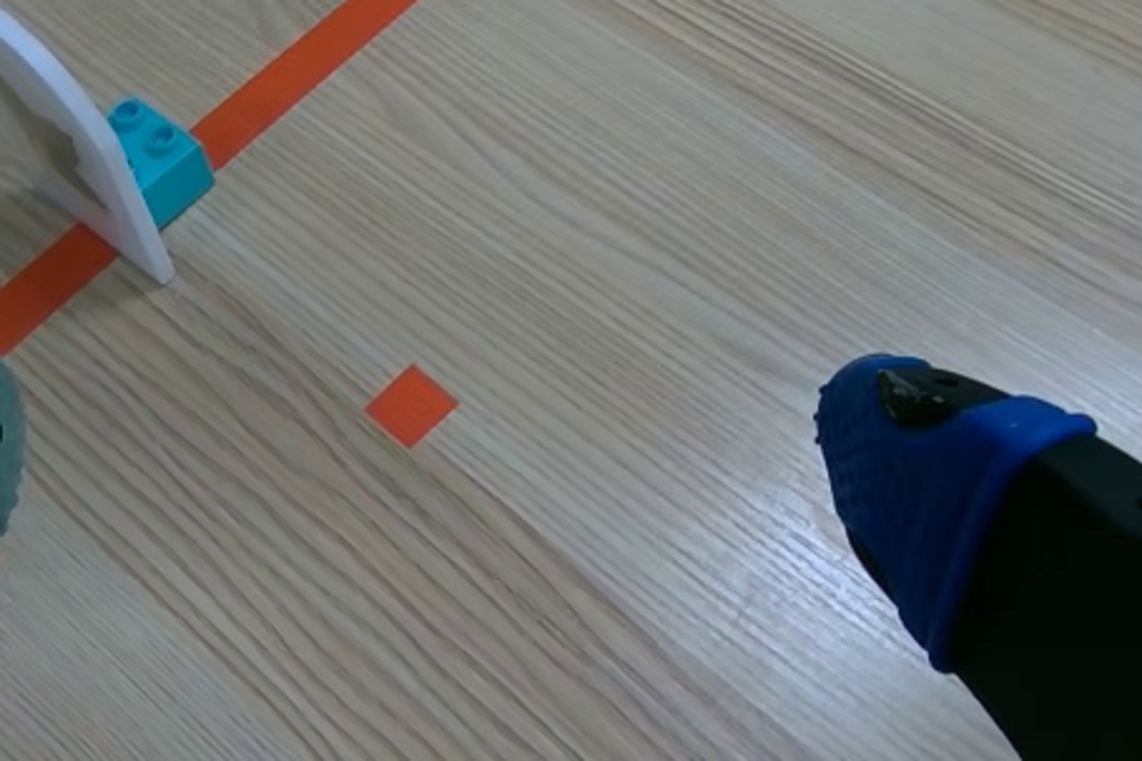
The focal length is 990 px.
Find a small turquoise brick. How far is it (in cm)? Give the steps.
Position in the image: (164, 154)
Edges: (139, 99), (187, 206)
Span in pixels = sqrt((187 - 139)**2 + (206 - 99)**2) = 117 px
Actual span ~ 3.6 cm
Distance = focal length * actual span / span in pixels = 990 * 3.6 / 117 = 30.5 cm
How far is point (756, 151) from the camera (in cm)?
31.9
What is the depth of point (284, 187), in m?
0.317
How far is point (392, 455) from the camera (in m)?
0.278
